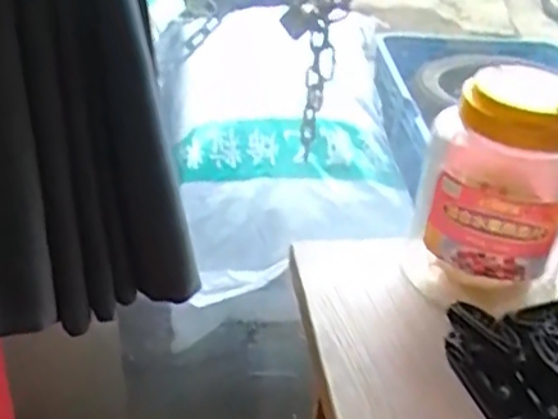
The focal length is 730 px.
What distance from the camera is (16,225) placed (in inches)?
22.67

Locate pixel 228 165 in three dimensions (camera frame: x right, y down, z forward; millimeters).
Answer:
(-80, -71, 1174)

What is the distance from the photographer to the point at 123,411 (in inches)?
47.81

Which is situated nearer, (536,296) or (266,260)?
(536,296)

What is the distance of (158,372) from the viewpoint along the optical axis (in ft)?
3.890

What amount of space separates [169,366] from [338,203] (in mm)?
376

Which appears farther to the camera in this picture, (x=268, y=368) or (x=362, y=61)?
(x=362, y=61)

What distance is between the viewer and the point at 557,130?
1.588ft

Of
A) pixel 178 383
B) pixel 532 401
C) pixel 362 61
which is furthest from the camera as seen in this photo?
pixel 362 61

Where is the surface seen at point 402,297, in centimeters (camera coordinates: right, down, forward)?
(9.5, 6.8, 56.6)

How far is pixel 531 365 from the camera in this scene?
1.546 ft

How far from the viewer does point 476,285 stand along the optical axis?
1.770 feet

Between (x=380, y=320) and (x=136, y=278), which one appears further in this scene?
(x=136, y=278)

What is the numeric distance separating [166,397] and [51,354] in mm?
228

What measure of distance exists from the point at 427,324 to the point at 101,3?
0.336 m

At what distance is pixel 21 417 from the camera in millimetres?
1164

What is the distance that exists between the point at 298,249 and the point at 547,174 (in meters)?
0.204

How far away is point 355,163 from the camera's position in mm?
1169

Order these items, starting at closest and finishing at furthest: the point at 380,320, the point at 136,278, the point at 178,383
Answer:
the point at 380,320, the point at 136,278, the point at 178,383

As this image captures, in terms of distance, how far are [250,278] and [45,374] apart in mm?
346

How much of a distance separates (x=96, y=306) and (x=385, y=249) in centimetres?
27.1

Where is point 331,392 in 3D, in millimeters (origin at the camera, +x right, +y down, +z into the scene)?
(34, 119, 476)

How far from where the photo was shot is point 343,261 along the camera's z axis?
62.9 cm
